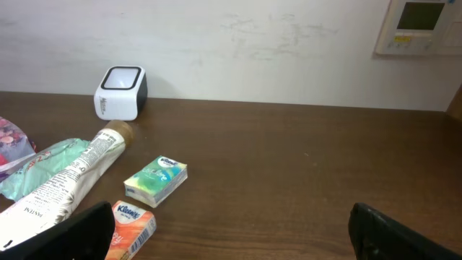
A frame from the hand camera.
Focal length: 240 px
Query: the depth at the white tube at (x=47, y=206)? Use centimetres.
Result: It's roughly 26.5 centimetres from the lens.
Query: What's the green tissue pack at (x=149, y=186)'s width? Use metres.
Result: Somewhere near 0.073 metres.
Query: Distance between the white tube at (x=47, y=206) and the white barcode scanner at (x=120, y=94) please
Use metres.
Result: About 0.275 metres apart.
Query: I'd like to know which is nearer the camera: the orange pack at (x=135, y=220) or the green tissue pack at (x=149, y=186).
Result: The orange pack is the nearer one.
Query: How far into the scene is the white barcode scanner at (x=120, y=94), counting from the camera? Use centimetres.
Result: Somewhere near 48.8 centimetres.
